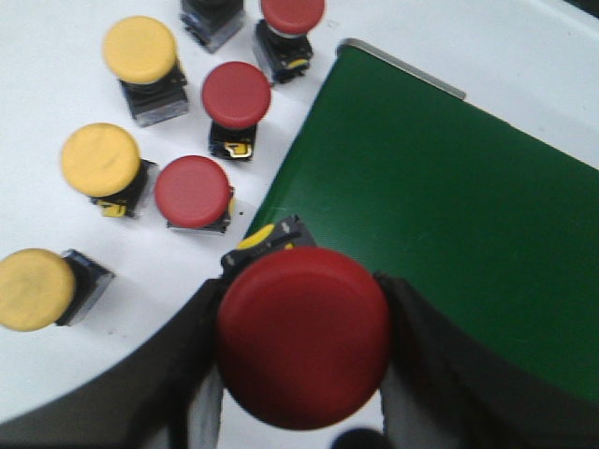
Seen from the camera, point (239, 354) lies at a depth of 10 cm.
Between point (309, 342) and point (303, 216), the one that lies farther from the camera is point (303, 216).
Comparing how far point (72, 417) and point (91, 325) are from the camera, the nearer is point (72, 417).
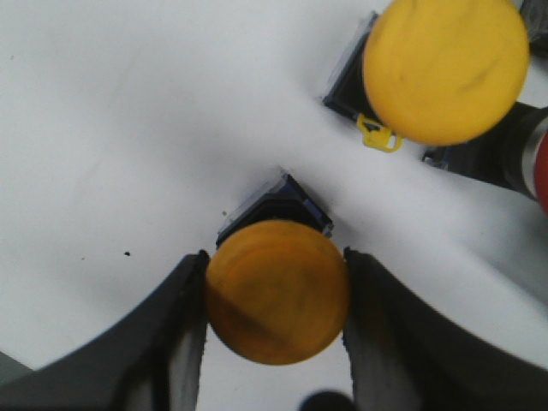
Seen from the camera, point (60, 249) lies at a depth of 18 cm.
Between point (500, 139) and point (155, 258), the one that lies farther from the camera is point (155, 258).
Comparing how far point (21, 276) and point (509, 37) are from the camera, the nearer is point (509, 37).
